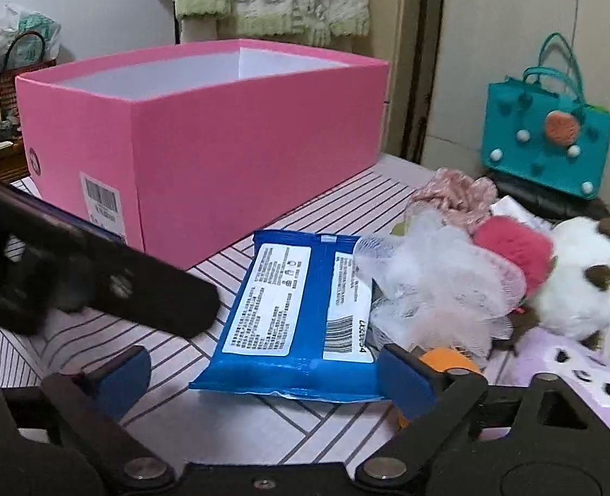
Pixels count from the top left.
### Work out whether the spot at column 172, row 40 or the spot at column 169, row 174 is the more distant one.
The spot at column 172, row 40.

### Work out whether the spot at column 359, row 24 or the spot at column 183, row 141 is the more distant one.
The spot at column 359, row 24.

### Work out whether the spot at column 73, row 238 or the spot at column 84, row 327 is the more distant one.
The spot at column 84, row 327.

### If I'm looking through this camera, how far away is the spot at column 232, row 354? (Unit: centimeters)
17.1 cm.

### In three-dimensional space, how far apart are the spot at column 359, row 24 and the spot at column 84, row 327? (Unit: centimeters)
111.7 cm.

